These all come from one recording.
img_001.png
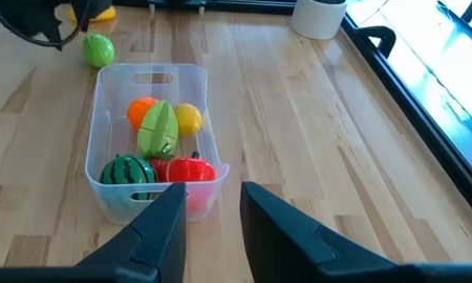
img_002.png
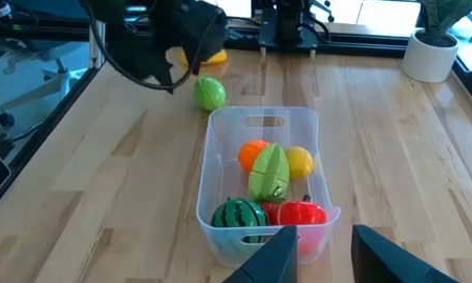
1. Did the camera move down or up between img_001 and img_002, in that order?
up
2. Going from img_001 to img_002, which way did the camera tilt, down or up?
up
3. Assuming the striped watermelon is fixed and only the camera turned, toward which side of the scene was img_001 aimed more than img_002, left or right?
right
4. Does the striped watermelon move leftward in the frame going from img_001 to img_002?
no
